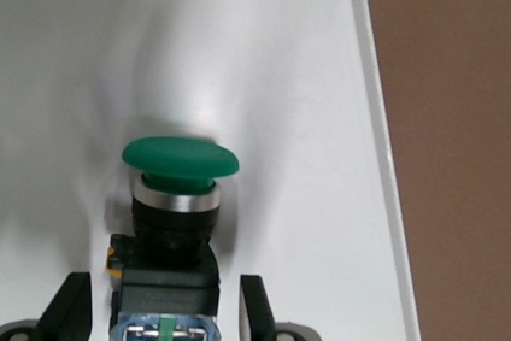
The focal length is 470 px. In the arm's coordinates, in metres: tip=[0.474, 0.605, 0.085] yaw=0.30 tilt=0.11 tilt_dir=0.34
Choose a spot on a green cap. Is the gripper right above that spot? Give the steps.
Green cap: pixel (183, 165)
Going straight down, the gripper lands at: (167, 300)
Error right in the image ≈ 0.007 m
Error up in the image ≈ 0.048 m
Image right, in the arm's axes = (cos(yaw), sin(yaw)) = (cos(0.30), sin(0.30)) = (0.955, 0.296)
Image up, in the arm's axes = (-sin(yaw), cos(yaw)) = (-0.296, 0.955)
Move = error right × image right + error up × image up = 0.007 × (0.955, 0.296) + 0.048 × (-0.296, 0.955) = (-0.008, 0.048) m
New position = tip + move = (0.474, 0.605) + (-0.008, 0.048) = (0.466, 0.653) m
Length of the move = √((-0.008)² + 0.048²) = 0.049 m
Lined up (within 0.02 m)? 0.049 ≥ 0.02, so no
